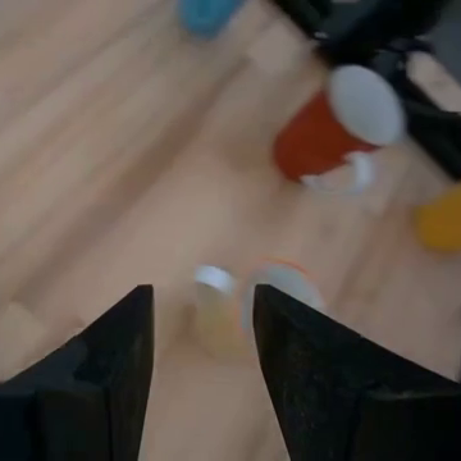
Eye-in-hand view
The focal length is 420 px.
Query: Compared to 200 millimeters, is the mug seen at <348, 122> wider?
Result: no
